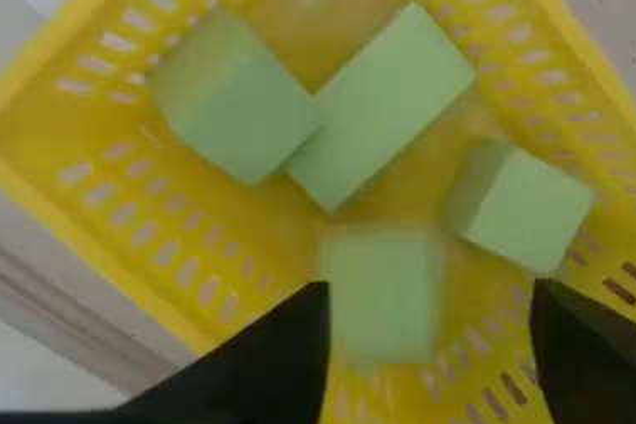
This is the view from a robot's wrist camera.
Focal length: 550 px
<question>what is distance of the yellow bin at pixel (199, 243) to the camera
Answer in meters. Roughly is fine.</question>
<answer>0.16 m.</answer>
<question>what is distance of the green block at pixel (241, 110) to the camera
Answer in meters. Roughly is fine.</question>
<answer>0.14 m.</answer>
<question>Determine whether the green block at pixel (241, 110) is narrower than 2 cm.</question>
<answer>Nope.</answer>
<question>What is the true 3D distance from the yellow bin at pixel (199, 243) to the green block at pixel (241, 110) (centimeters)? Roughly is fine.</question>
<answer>4 cm.</answer>
